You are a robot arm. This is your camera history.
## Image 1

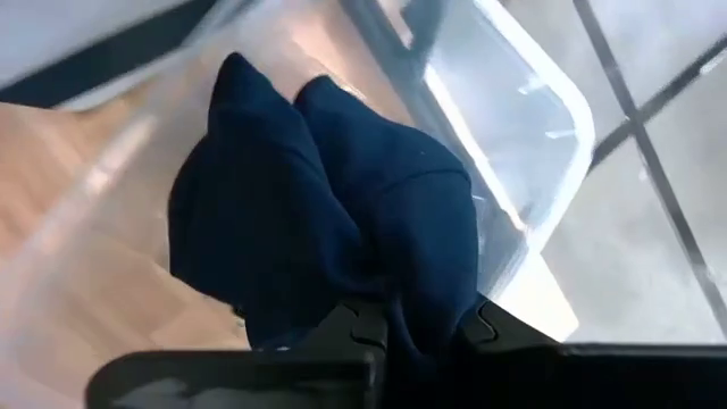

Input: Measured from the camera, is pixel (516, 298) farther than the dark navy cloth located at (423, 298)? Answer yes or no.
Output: Yes
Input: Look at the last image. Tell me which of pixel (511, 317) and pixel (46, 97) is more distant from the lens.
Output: Pixel (46, 97)
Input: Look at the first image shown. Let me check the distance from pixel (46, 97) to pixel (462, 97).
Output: Approximately 12.4 inches
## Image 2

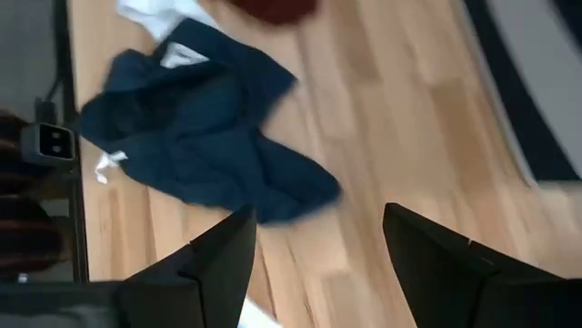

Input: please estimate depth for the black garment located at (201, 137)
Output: Approximately 12.3 inches
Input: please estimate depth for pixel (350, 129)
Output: Approximately 12.9 inches
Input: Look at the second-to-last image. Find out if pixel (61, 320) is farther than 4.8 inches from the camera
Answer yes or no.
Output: Yes
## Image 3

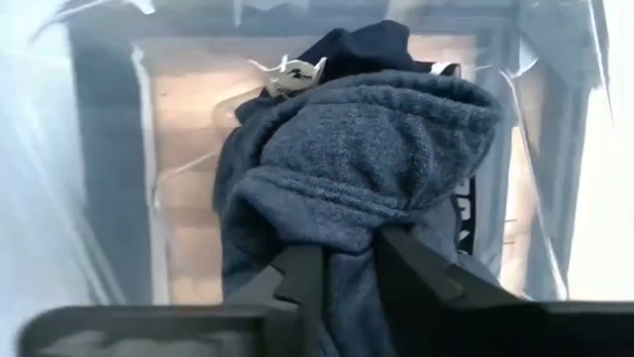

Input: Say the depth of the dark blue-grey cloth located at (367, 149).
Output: Approximately 3.7 inches
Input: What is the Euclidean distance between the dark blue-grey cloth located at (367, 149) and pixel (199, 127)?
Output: Approximately 6.7 inches
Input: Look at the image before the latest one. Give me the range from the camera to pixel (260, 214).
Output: Approximately 11.4 inches
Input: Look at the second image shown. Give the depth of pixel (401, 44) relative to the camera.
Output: Approximately 13.1 inches
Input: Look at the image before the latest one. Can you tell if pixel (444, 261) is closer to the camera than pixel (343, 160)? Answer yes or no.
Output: Yes
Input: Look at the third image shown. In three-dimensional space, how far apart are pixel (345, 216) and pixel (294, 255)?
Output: Approximately 0.8 inches
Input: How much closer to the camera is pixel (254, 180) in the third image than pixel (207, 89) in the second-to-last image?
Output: 8.5 inches
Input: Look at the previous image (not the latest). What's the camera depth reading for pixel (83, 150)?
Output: Approximately 15.1 inches
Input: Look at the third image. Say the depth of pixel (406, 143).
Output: Approximately 3.8 inches
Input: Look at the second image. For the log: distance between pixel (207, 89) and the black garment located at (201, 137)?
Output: Approximately 2.0 inches
